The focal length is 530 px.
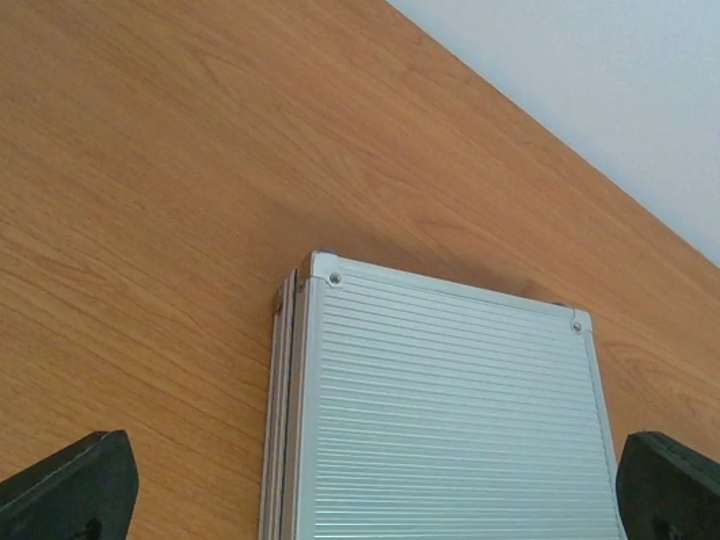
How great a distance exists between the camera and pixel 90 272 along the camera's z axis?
292 millimetres

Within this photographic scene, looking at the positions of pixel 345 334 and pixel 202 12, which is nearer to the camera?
pixel 345 334

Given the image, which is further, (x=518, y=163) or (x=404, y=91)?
(x=518, y=163)

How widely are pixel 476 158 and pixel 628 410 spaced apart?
25.0cm

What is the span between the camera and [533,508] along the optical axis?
280mm

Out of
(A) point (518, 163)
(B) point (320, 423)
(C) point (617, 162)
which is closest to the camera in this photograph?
(B) point (320, 423)

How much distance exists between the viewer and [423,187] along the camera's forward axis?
42.9cm

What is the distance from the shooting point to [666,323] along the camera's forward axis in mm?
499

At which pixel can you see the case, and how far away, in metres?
(446, 448), 0.272 metres

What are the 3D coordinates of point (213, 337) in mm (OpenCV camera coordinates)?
(-84, 39, 307)

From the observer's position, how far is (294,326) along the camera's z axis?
10.98 inches

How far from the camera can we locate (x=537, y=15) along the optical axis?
0.467 meters

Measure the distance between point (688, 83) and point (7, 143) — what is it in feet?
1.706

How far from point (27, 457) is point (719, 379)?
56.3 cm

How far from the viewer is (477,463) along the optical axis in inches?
10.89

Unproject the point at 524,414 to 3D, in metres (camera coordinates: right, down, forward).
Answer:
(0.094, 0.083, 0.301)

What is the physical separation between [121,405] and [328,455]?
0.112 m

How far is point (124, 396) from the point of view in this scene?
0.898 feet
